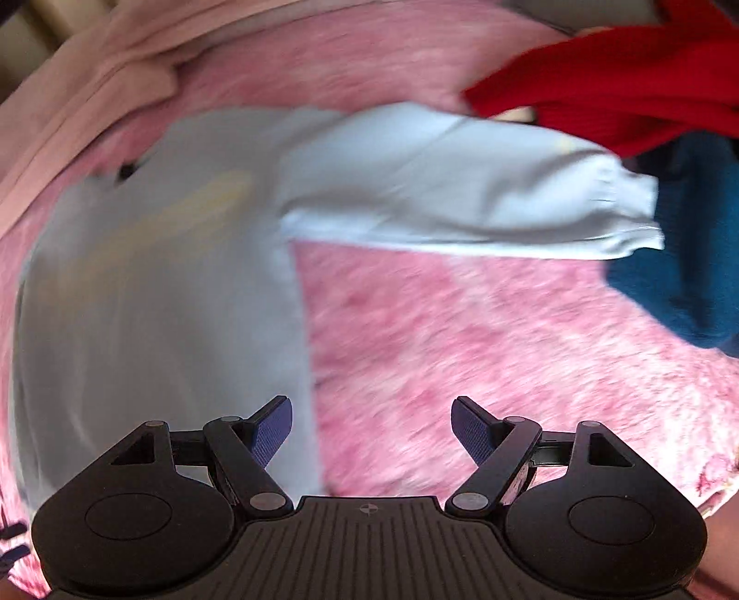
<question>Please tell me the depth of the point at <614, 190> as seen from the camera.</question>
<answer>25.6 cm</answer>
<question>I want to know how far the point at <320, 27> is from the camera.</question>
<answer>42.5 cm</answer>
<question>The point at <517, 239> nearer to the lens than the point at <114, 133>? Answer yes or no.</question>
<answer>yes</answer>
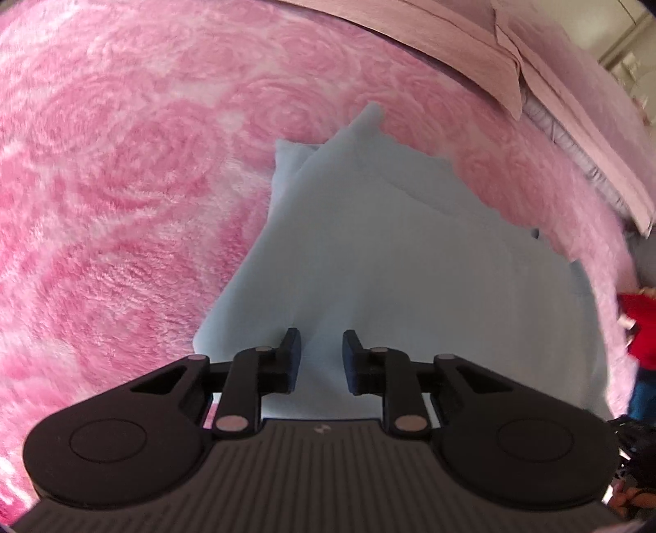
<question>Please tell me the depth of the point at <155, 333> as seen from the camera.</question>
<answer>15.3 cm</answer>
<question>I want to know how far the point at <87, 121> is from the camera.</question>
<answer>18.4 cm</answer>
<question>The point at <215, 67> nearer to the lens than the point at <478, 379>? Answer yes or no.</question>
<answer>no</answer>
